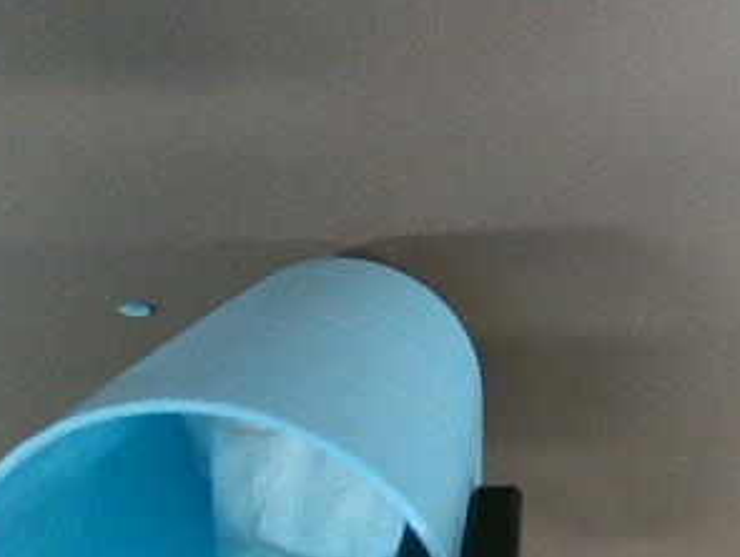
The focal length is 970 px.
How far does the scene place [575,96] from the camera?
0.20 m

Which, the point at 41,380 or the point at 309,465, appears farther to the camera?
the point at 41,380

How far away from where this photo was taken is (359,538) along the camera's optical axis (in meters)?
0.20

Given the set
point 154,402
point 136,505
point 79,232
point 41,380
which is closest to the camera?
point 154,402

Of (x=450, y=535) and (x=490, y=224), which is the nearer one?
(x=450, y=535)

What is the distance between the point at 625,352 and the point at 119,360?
0.412 feet

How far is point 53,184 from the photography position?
24.1 cm

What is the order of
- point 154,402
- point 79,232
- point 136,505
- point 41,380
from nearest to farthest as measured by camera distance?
point 154,402 → point 136,505 → point 79,232 → point 41,380

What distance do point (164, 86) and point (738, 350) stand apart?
0.14 metres

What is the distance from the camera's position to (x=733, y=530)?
8.98 inches

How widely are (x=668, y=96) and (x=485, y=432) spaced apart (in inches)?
3.65

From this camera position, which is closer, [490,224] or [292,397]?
[292,397]

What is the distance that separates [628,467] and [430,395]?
82 mm

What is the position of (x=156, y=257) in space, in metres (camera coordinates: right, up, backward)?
(-0.049, 0.006, -0.241)

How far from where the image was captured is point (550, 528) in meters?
0.24

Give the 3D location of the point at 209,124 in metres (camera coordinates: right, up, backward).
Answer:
(-0.035, 0.035, -0.222)

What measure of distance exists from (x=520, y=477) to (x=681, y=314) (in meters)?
0.06

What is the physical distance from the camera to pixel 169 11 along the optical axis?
8.42 inches

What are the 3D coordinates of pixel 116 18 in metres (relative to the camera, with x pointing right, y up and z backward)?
(-0.055, 0.057, -0.218)

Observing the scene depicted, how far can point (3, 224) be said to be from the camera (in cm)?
25.0

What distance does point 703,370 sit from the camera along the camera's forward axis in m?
0.21

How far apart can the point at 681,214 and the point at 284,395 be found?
99 millimetres

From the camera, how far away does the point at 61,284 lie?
0.829 ft
